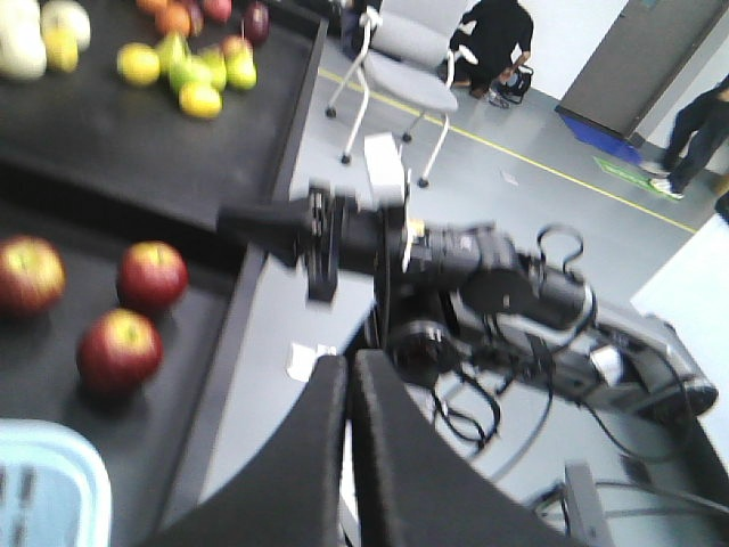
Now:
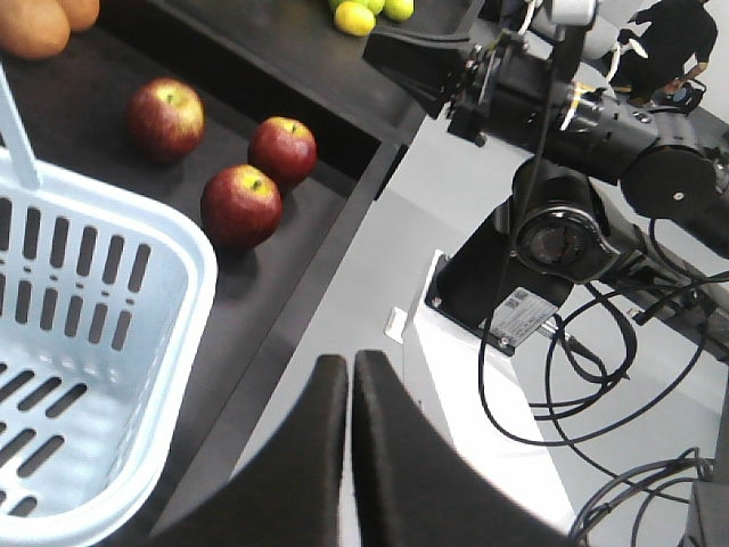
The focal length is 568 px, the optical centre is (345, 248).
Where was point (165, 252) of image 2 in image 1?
[50, 472]
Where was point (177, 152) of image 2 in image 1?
[41, 311]
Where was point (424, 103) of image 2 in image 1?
[280, 254]
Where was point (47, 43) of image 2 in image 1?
out of view
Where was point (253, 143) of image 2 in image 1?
[120, 280]
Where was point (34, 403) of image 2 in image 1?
out of view
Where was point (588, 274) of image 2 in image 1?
[449, 367]
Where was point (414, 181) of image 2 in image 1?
hidden
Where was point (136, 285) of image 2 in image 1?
[28, 501]
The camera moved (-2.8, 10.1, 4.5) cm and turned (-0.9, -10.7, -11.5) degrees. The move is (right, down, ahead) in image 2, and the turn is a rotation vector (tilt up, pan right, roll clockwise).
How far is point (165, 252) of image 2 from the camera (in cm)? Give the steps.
Match in image 1: (50, 472)
Lens distortion: small
With the camera's turn undone = (50, 472) rotated by (0.9, 10.7, 11.5) degrees = (141, 397)
Disparity in y = 397 - 252 = 145 px
Pixels from centre = 397 - 248 = 149 px
Depth = (focal length × move down - pixels from centre × move ahead) / disparity = (568 × 10.1 - 149 × 4.5) / 145 = (5736.8 - 670.5) / 145 = 5066.3 / 145 = 34.9 cm
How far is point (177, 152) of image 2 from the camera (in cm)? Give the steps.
Match in image 1: (41, 311)
Lens distortion: small
With the camera's turn undone = (41, 311) rotated by (0.9, 10.7, 11.5) degrees = (161, 251)
Disparity in y = 251 - 152 = 99 px
Pixels from centre = 251 - 248 = 3 px
Depth = (focal length × move down - pixels from centre × move ahead) / disparity = (568 × 10.1 - 3 × 4.5) / 99 = (5736.8 - 13.5) / 99 = 5723.3 / 99 = 57.8 cm
